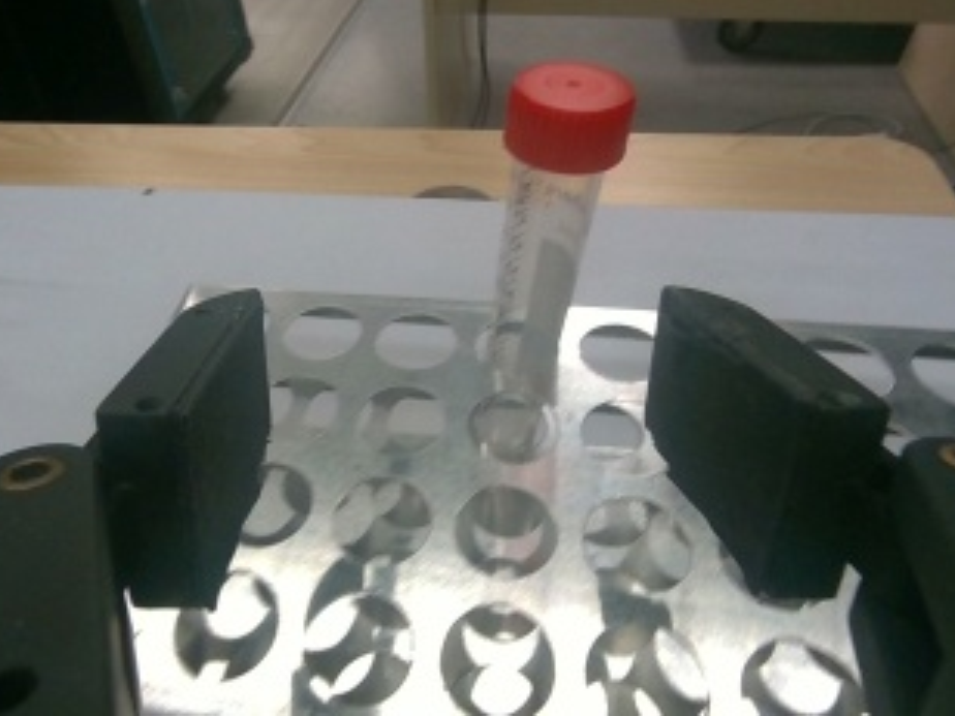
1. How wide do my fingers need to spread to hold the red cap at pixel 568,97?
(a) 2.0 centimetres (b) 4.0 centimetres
a
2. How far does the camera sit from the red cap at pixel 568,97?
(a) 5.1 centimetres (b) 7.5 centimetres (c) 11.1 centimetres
c
